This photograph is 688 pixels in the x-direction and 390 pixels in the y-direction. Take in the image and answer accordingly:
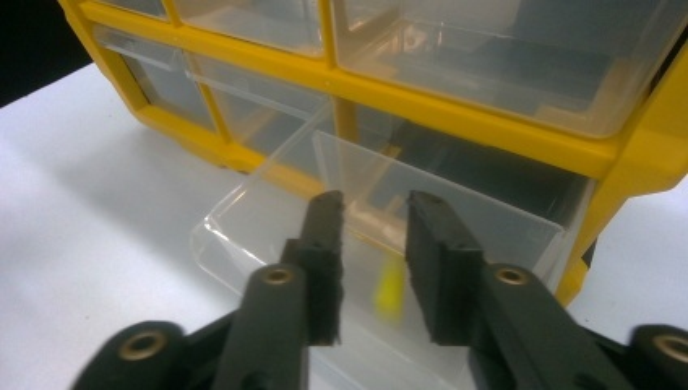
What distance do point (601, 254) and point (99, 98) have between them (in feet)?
1.65

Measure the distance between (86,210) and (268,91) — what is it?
0.672ft

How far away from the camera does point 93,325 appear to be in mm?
221

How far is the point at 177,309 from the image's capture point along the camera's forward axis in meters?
0.22

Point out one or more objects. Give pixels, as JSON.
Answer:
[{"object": "clear drawer", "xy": [244, 215]}]

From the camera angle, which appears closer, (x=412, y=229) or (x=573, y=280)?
(x=412, y=229)

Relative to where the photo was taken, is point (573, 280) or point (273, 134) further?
point (273, 134)

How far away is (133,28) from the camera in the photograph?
24.3 centimetres

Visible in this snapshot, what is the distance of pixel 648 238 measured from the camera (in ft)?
0.75

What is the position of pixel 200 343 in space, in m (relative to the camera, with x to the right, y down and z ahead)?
(-0.026, 0.027, 0.064)

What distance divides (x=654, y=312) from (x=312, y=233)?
22.5 cm

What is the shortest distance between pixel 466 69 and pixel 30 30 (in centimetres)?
55.1

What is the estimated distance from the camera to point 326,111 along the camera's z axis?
0.17 m

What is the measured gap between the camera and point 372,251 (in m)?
0.23

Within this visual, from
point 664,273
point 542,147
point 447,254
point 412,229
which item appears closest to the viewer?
point 447,254

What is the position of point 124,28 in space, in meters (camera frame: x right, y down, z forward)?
(-0.157, -0.120, 0.250)

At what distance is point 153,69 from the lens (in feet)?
0.95

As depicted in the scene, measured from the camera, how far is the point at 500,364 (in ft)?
0.22
